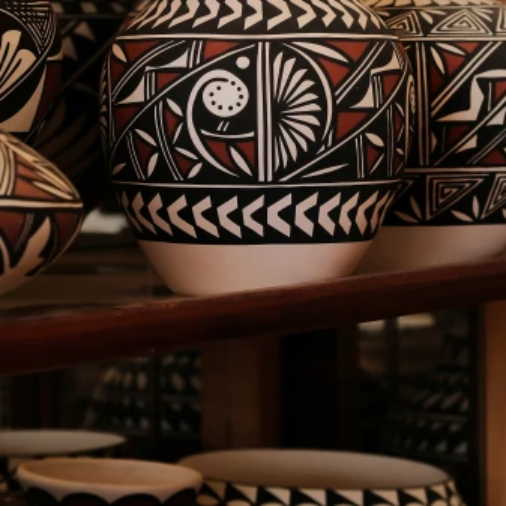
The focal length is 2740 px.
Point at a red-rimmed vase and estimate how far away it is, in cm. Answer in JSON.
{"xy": [254, 66], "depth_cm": 152.9}
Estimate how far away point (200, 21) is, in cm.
155.7
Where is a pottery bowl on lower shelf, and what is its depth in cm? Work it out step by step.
Pixel: (316, 479)
Endpoints: (180, 461), (454, 482)
Size in the image = √((454 - 180)² + (482 - 461)²) = 275 px
Real size ≈ 18.7 cm
Distance from the camera = focal length × real size / size in the image = 2740 × 18.7 / 275 = 186.3 cm
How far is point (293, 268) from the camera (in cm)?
155.3
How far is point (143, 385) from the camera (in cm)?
219.7
